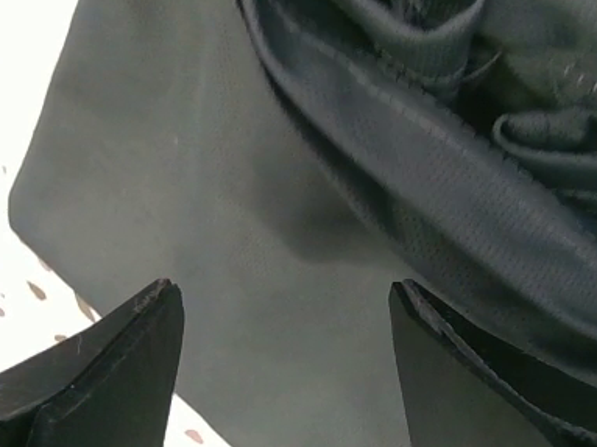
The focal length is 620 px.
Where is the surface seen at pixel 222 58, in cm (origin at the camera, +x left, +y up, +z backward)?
(2.3, 4.9, -18.1)

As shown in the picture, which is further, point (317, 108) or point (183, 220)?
point (183, 220)

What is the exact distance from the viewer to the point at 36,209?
253mm

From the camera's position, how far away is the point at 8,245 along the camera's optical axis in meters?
0.28

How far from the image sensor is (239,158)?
192 millimetres

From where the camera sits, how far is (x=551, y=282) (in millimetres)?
114

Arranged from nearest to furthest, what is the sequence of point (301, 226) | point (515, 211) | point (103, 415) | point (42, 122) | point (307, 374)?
point (103, 415)
point (515, 211)
point (301, 226)
point (307, 374)
point (42, 122)

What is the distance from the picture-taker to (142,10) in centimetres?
18.9

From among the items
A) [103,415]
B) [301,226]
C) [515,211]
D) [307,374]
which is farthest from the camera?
[307,374]

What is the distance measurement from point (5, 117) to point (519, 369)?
224 mm

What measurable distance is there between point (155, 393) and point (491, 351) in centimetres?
6.3

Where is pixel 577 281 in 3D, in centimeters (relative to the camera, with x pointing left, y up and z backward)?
(-5.1, -1.1, -11.3)

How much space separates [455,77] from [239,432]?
173 millimetres

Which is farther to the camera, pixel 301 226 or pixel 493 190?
pixel 301 226

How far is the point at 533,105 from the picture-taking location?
0.12m

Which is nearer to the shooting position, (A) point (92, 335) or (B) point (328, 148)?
(A) point (92, 335)

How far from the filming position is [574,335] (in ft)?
0.40

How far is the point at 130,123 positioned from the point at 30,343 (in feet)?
0.49

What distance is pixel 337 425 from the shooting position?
0.699ft

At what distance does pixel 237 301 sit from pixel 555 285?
0.407 feet

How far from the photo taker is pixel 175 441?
26.7 cm

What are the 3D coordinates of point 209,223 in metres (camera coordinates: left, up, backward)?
(0.030, 0.000, -0.209)

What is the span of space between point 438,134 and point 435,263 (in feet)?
0.09
